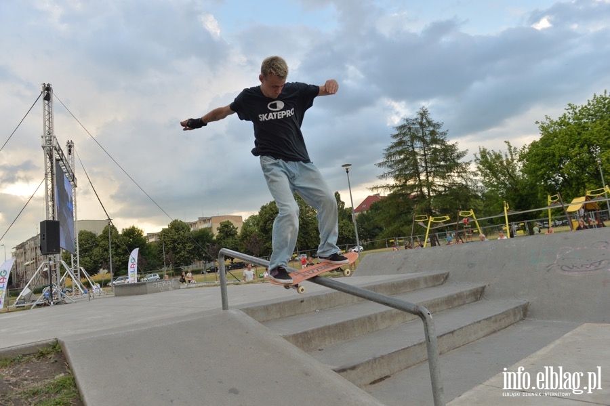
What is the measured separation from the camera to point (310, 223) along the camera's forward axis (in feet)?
186

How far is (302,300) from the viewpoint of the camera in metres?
4.43

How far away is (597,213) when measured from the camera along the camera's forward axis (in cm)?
1591

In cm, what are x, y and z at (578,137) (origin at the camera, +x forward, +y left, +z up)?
(3253, -2334, 561)

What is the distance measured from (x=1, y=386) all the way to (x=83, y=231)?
71.1 metres

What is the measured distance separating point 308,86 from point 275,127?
1.69 ft

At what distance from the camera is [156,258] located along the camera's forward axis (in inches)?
2859

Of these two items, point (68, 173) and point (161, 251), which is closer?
point (68, 173)

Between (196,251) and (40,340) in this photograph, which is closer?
(40,340)

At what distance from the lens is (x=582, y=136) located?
3216 centimetres

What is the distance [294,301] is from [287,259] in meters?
1.30

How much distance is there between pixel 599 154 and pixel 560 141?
12.6ft

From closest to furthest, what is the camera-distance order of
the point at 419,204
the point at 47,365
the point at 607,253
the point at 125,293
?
the point at 47,365 → the point at 607,253 → the point at 125,293 → the point at 419,204

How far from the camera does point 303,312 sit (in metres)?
4.45

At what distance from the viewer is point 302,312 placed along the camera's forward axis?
4.44m

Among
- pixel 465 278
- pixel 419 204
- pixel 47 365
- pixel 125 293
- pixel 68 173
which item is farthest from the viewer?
pixel 419 204

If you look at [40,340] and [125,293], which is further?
[125,293]

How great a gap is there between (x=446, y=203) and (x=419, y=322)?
32.6 metres

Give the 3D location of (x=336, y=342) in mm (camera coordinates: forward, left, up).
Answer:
(3754, -310, -1375)

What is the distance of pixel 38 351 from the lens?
3.08 meters

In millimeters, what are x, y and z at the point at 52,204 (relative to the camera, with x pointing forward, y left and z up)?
(13617, 9020, -48)

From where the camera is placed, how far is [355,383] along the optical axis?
3.06m

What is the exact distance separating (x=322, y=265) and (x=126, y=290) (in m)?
13.1
